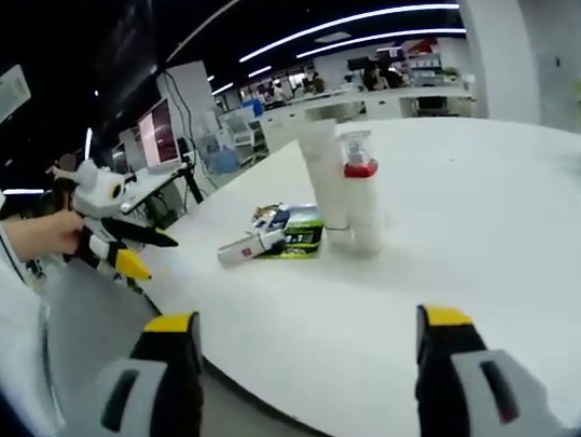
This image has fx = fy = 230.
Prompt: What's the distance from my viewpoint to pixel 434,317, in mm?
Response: The camera is 75 mm from pixel 434,317.

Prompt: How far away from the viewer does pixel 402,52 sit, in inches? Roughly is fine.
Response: Estimated at 130 in.

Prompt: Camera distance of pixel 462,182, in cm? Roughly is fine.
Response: 36 cm, roughly.

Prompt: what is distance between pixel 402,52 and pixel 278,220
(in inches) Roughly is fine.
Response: I get 199 in.

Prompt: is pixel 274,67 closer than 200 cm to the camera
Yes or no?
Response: no

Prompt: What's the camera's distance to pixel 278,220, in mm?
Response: Roughly 450 mm.

